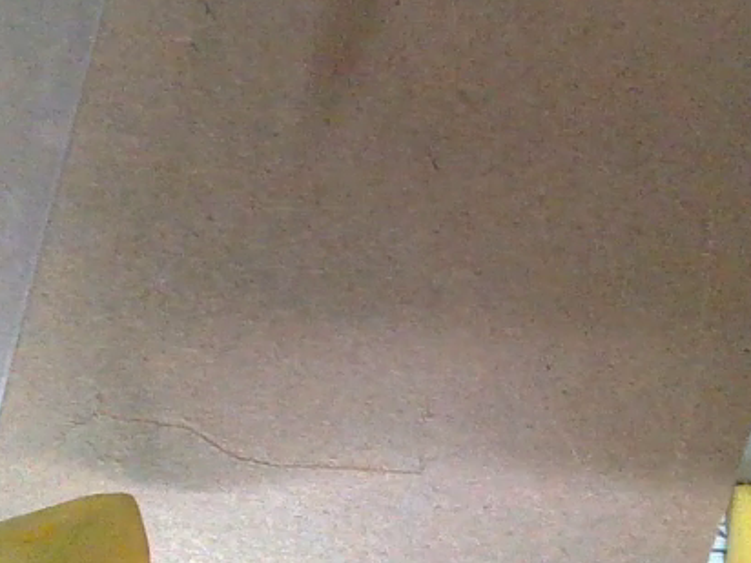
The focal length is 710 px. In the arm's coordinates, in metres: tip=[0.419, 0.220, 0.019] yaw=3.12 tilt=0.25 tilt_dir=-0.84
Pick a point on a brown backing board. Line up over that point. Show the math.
Brown backing board: at (436, 179)
Going straight down, the gripper lands at: (436, 506)
Offset right in the image: about 0.001 m
Offset up in the image: about 0.045 m
Image right, in the arm's axes = (cos(yaw), sin(yaw)) = (cos(3.12), sin(3.12)) = (-1.000, 0.022)
Image up, in the arm's axes = (-sin(yaw), cos(yaw)) = (-0.022, -1.000)
Move = offset right * image right + offset up * image up = 0.001 * (-1.000, 0.022) + 0.045 * (-0.022, -1.000) = (-0.002, -0.045) m
Target = tip + move = (0.419, 0.220) + (-0.002, -0.045) = (0.417, 0.175) m
Length of the move = sqrt((-0.002)^2 + (-0.045)^2) = 0.045 m
Lined up already (within 0.02 m)? 0.045 >= 0.02, so no
